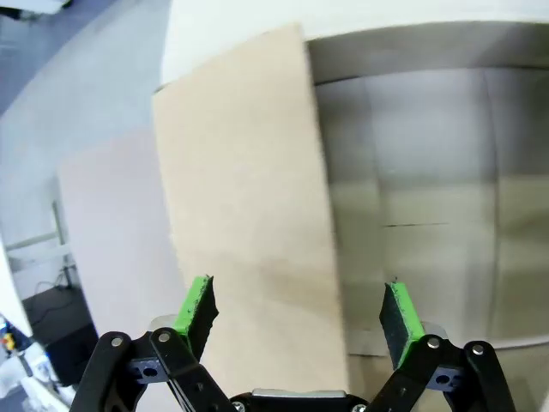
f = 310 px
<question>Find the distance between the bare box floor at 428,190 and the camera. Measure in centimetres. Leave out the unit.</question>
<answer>22</answer>
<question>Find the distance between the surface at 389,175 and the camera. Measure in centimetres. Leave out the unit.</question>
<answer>24</answer>
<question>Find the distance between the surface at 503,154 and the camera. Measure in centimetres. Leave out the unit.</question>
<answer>19</answer>
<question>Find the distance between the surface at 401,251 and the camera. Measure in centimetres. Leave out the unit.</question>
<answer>24</answer>
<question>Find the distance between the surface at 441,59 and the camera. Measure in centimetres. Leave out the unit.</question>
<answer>18</answer>
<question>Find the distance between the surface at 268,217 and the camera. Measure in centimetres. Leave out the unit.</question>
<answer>15</answer>
